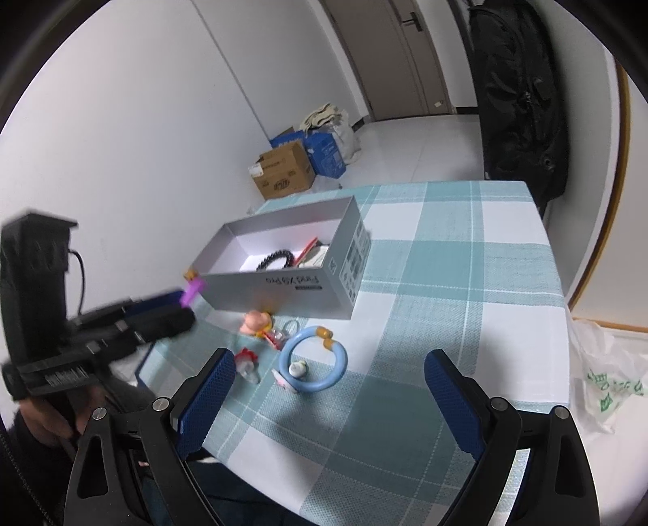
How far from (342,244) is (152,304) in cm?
16.3

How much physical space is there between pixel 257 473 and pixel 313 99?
2052 millimetres

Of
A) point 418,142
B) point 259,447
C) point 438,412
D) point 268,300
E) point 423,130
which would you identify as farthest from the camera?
point 423,130

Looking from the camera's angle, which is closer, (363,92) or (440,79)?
(440,79)

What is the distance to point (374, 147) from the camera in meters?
1.63

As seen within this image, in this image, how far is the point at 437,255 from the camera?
0.22 metres

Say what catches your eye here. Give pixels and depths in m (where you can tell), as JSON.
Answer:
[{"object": "blue bangle", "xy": [339, 366]}, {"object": "teal checked cloth", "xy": [446, 283], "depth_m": 0.194}, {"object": "pink charm", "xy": [256, 322], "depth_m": 0.220}]

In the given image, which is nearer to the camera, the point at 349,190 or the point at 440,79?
the point at 349,190

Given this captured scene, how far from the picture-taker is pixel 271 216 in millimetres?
275

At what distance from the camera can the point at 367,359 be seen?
0.581 ft

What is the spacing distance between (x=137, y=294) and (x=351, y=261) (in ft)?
3.26

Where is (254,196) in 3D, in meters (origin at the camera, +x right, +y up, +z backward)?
(-0.411, 0.451, -1.247)

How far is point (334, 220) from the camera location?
253 mm

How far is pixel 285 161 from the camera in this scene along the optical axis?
3.497 ft

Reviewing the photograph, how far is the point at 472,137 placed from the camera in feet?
4.26

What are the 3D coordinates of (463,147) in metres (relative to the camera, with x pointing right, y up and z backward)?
(0.827, 0.831, -1.229)

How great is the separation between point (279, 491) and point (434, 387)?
0.430 ft

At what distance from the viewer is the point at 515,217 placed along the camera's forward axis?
0.680ft
